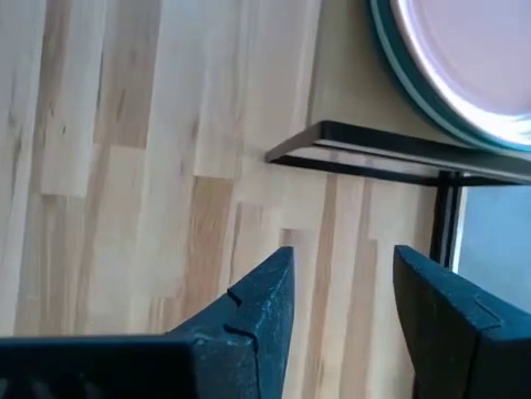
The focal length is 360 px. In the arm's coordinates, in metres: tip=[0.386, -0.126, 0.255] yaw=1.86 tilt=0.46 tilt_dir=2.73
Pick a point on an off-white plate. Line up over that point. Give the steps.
Off-white plate: at (526, 61)
Where the gripper would land: (243, 215)
Offset right in the image ≈ 0.158 m
Offset up in the image ≈ 0.107 m
Image right, in the arm's axes = (cos(yaw), sin(yaw)) = (cos(1.86), sin(1.86)) = (-0.285, 0.958)
Image up, in the arm's axes = (-sin(yaw), cos(yaw)) = (-0.958, -0.285)
Move = offset right * image right + offset up * image up = 0.158 * (-0.285, 0.958) + 0.107 * (-0.958, -0.285) = (-0.148, 0.121) m
Goal = tip + move = (0.386, -0.126) + (-0.148, 0.121) = (0.238, -0.005) m
Distance to move = sqrt((-0.148)^2 + 0.121^2) = 0.191 m
Lined up before the move (within 0.02 m)? 0.191 >= 0.02, so no
